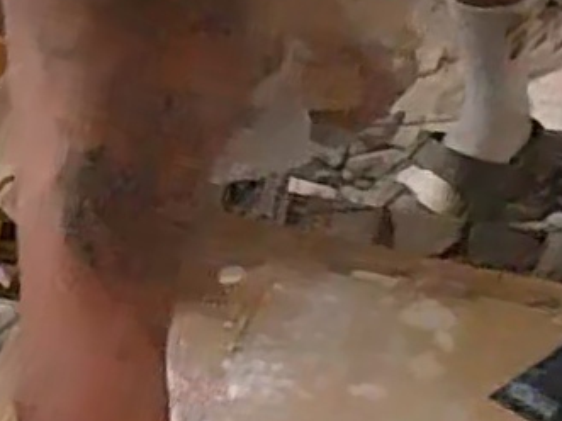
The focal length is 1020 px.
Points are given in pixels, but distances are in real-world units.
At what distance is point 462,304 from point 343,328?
57mm

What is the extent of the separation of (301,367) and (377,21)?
0.20 metres

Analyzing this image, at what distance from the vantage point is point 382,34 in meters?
0.55

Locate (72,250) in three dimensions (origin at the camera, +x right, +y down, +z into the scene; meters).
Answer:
(-0.060, 0.012, 0.316)

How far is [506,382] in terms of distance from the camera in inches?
17.61

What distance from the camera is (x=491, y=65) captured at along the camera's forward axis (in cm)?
100.5

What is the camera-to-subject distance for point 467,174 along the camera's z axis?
1.00 metres

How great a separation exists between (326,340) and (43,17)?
0.20 metres

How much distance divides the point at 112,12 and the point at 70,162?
5.8 centimetres

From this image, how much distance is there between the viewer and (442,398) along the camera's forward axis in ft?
1.46

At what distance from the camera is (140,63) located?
0.35 m

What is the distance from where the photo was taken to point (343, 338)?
0.47 meters

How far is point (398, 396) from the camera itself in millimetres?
447

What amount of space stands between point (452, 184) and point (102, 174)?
27.65 inches

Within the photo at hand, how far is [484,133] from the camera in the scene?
3.285 ft

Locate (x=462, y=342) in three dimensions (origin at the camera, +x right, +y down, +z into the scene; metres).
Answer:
(0.083, 0.061, 0.463)

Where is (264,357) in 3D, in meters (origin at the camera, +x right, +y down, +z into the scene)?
(-0.007, 0.069, 0.489)
